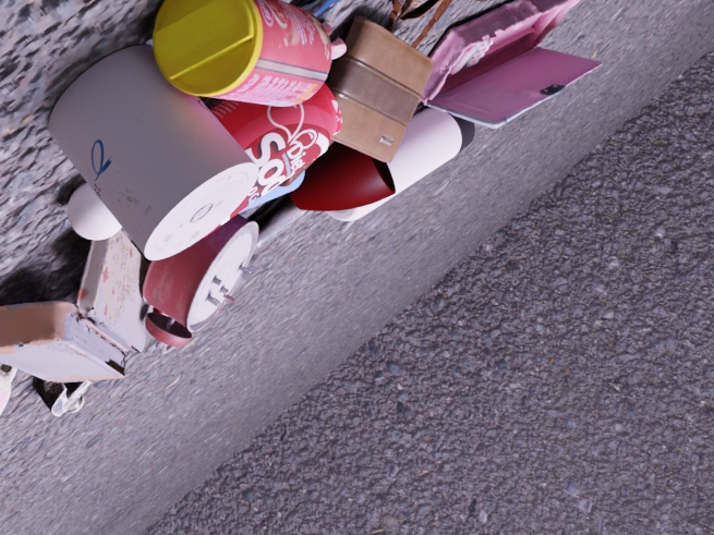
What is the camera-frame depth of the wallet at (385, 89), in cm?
81.7
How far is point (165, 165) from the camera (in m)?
0.566
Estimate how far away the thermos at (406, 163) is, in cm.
111.1
